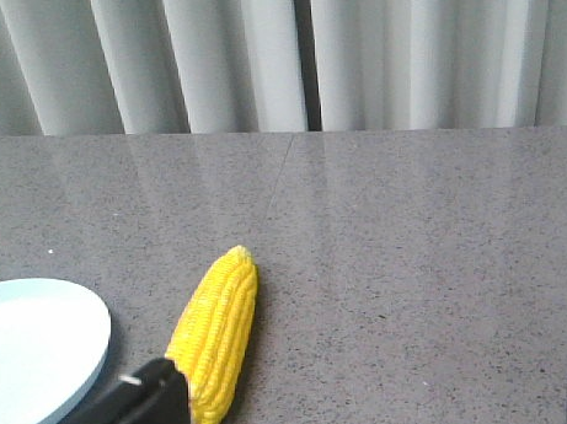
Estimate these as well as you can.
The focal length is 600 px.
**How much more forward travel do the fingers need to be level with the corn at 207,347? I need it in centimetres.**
24.2 cm

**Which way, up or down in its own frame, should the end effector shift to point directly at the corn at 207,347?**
down

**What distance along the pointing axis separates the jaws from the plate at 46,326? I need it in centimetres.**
32.1 cm

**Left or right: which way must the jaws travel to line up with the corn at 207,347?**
left

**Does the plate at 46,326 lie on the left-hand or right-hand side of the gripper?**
left

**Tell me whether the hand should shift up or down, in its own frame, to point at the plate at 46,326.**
down

